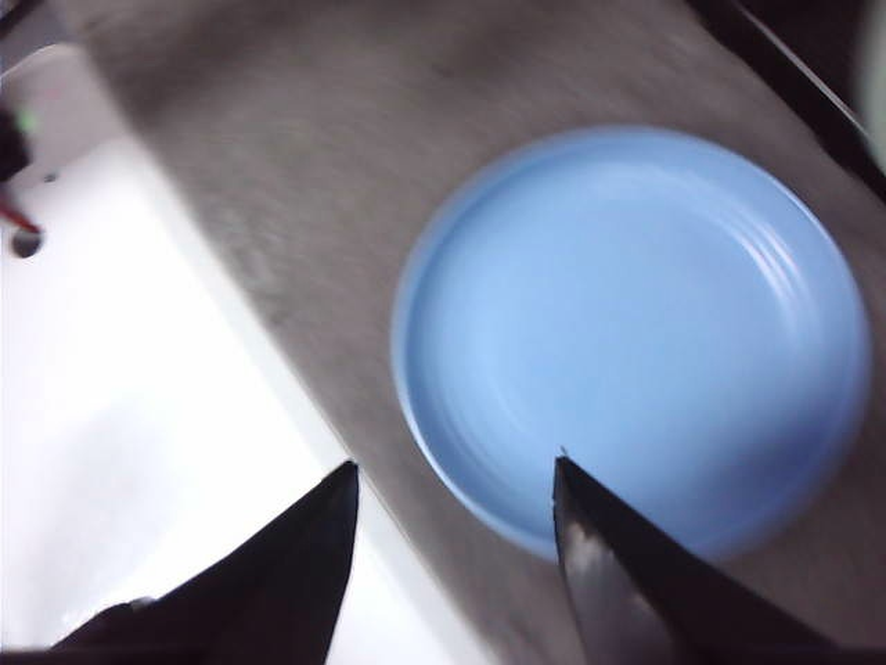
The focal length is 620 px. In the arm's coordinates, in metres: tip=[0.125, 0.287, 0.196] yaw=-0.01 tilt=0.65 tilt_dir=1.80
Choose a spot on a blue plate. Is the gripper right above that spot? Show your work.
Blue plate: pixel (623, 301)
Spot straight below the gripper: (517, 490)
Offset right in the picture ≈ 0.051 m
Offset up in the picture ≈ 0.088 m
Picture right, in the arm's axes = (cos(yaw), sin(yaw)) = (cos(-0.01), sin(-0.01)) = (1.000, -0.010)
Picture up, in the arm's axes = (-sin(yaw), cos(yaw)) = (0.010, 1.000)
Move = offset right × picture right + offset up × picture up = 0.051 × (1.000, -0.010) + 0.088 × (0.010, 1.000) = (0.052, 0.087) m
New position = tip + move = (0.125, 0.287) + (0.052, 0.087) = (0.177, 0.374) m
Distance to move = √(0.052² + 0.087²) = 0.101 m
Lined up (within 0.02 m)? 0.101 ≥ 0.02, so no
